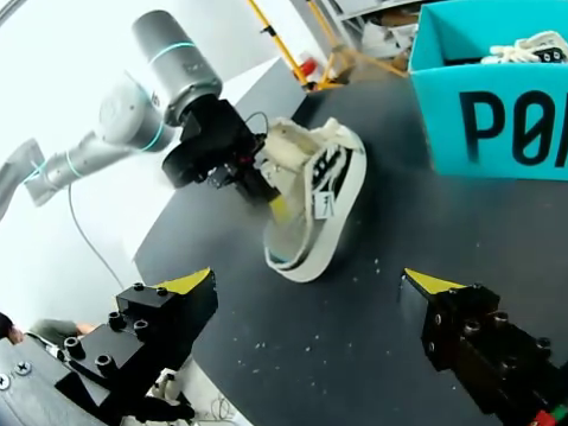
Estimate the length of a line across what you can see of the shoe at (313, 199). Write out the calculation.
Physical span ≈ 19.7 cm
Edges: (313, 129), (313, 279)
Apparent span = 279 - 129 = 150 px
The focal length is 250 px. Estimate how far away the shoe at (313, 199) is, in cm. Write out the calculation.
Distance from the camera = focal length × physical span / apparent span = 250 × 19.7 / 150 = 32.8 cm
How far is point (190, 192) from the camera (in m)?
0.693
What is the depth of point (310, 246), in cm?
29.4
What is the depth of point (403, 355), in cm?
19.5
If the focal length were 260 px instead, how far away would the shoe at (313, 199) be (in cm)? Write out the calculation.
Distance from the camera = focal length × physical span / apparent span = 260 × 19.7 / 150 = 34.1 cm
